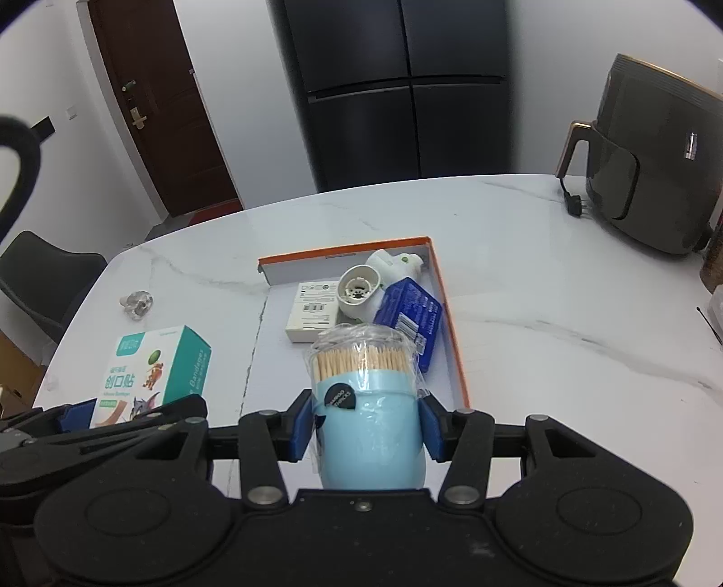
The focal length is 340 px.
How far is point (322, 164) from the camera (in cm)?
128.9
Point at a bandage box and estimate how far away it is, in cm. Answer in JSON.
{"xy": [153, 375], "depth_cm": 15.2}
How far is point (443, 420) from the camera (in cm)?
10.1
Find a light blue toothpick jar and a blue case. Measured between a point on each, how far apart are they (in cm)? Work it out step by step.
Light blue toothpick jar: at (368, 407), depth ~ 10.9 cm
Blue case: at (409, 316), depth ~ 31.6 cm
Difference in the image plane ~ 5.0 cm
Depth difference = 31.6 - 10.9 = 20.7 cm
Straight-line distance = sqrt(difference in the image plane**2 + depth difference**2) = sqrt(5.0**2 + 20.7**2) = 21.3 cm
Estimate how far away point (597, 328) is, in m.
0.329
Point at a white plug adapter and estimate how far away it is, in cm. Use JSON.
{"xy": [362, 293], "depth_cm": 37.3}
